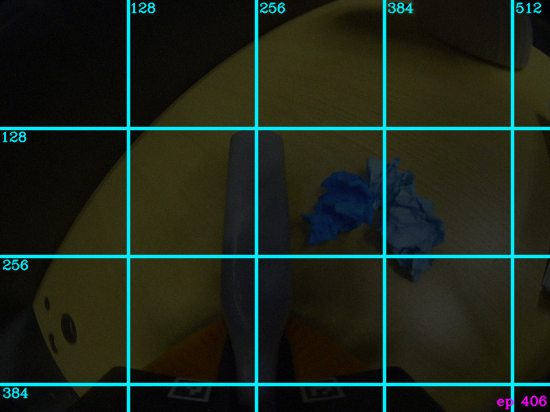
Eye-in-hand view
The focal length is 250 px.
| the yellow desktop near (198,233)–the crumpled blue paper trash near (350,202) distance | 12 centimeters |
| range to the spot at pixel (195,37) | 23 centimeters |
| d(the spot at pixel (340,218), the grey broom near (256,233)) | 5 centimeters |
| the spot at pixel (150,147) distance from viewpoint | 25 centimeters |
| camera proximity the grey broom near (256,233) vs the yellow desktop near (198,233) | The grey broom |
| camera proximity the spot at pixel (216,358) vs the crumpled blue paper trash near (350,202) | The spot at pixel (216,358) |
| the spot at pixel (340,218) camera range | 14 centimeters |
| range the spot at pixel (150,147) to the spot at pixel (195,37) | 17 centimeters |
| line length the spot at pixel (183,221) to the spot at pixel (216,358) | 13 centimeters |
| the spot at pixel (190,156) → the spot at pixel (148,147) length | 8 centimeters |
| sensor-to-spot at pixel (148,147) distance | 25 centimeters |
